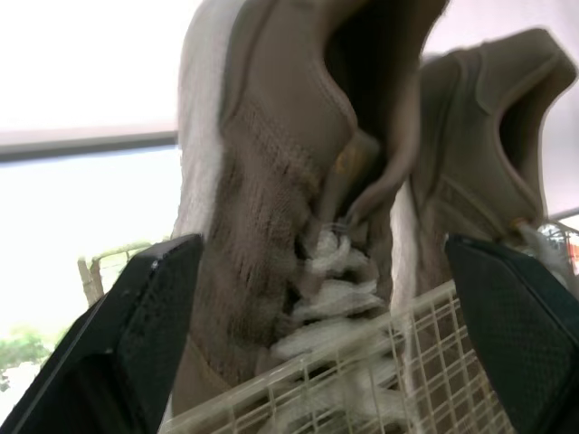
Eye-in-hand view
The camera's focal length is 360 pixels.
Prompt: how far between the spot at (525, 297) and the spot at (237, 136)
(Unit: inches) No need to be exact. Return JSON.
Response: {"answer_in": 3}

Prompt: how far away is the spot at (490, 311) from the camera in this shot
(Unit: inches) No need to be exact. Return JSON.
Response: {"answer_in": 3}

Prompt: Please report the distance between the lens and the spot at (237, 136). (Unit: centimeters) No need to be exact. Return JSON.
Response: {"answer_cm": 11}

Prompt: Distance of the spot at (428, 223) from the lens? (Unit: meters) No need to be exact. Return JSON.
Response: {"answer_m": 0.18}

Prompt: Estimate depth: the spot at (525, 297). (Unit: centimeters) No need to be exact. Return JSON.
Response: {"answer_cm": 7}

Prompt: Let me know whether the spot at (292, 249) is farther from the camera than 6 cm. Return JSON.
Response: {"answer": true}

